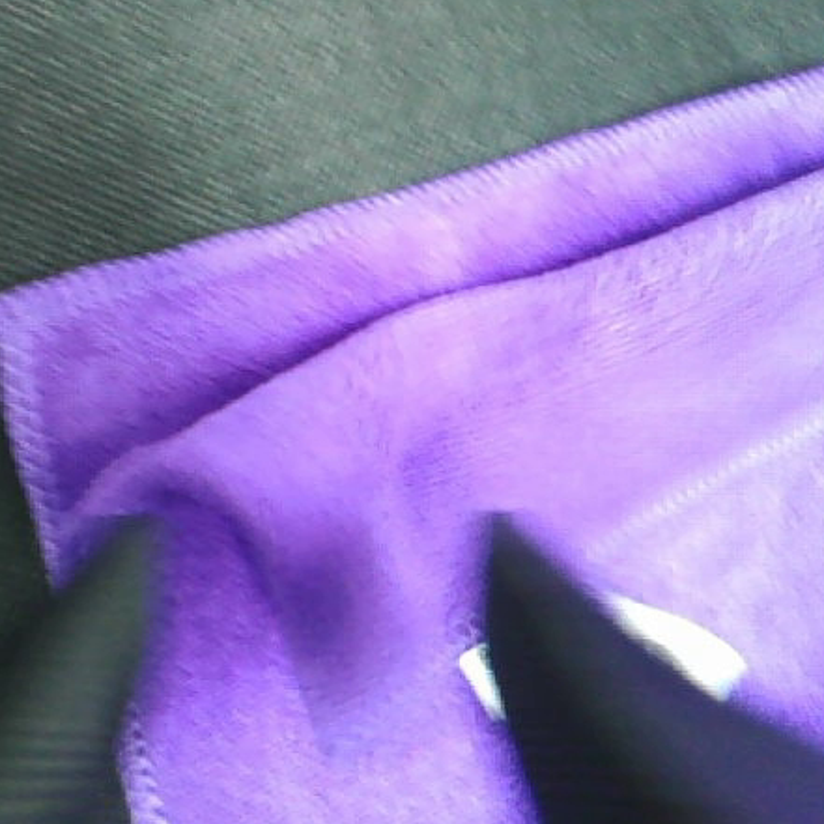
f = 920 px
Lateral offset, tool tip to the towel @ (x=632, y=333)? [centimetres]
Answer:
6.2 cm to the right.
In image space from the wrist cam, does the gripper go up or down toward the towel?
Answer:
Up from the camera's view.
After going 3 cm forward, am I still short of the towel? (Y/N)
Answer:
Y
